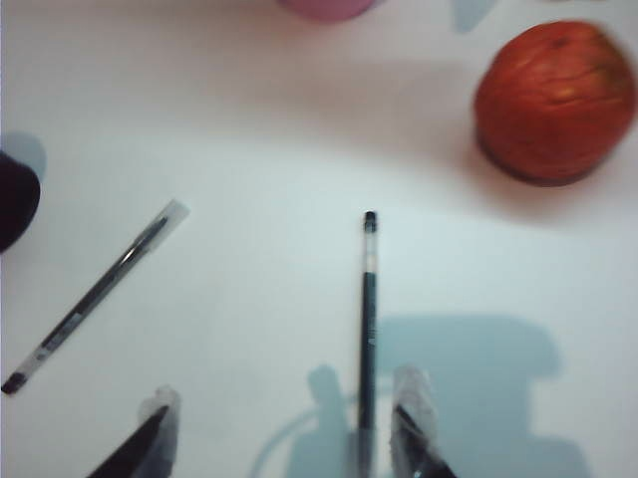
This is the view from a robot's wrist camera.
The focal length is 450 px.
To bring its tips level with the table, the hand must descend 0.13 metres.
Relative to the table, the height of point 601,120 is 0.05 metres.
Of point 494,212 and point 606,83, point 494,212 is lower.
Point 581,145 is 0.04 metres above the table.
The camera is 0.23 metres above the table.
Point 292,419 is 0.00 metres above the table.
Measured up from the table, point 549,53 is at 0.07 metres.
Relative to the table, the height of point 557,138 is 0.05 metres.
